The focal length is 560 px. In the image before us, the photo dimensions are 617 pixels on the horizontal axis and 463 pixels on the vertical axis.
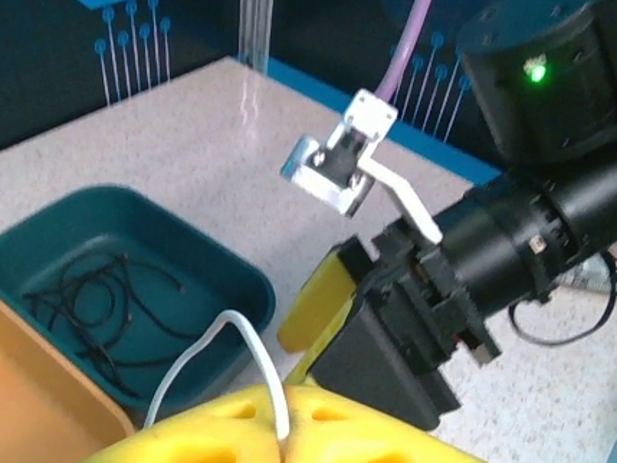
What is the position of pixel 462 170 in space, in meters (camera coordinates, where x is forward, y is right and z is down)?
(0.773, 0.209, -0.084)

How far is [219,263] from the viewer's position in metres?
0.515

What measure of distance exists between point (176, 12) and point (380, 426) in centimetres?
81.3

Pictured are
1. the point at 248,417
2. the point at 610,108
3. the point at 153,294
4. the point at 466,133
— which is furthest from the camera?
the point at 466,133

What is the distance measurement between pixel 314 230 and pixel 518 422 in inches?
10.88

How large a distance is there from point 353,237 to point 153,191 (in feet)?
1.272

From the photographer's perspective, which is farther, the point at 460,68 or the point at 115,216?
the point at 460,68

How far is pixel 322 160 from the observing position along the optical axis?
255mm

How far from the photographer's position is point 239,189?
0.670m

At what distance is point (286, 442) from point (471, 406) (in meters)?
0.464

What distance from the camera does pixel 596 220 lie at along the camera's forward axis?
254 millimetres

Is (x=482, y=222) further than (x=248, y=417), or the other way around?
(x=482, y=222)

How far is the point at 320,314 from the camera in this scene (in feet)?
1.071

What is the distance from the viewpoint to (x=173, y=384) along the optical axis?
1.550 feet

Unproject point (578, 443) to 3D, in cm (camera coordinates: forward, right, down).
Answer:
(48.4, 22.5, 17.7)

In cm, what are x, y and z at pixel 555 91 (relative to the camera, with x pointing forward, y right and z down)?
(22.4, 9.7, -5.5)

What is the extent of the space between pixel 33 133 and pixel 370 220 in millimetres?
445

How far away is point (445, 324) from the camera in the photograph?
239 millimetres

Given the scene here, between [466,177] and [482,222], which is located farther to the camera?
[466,177]

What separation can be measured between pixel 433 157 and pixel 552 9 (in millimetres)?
574

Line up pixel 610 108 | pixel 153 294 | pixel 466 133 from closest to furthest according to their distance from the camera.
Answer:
pixel 610 108 → pixel 153 294 → pixel 466 133

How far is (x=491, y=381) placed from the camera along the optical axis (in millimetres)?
517

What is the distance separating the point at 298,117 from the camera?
803 mm
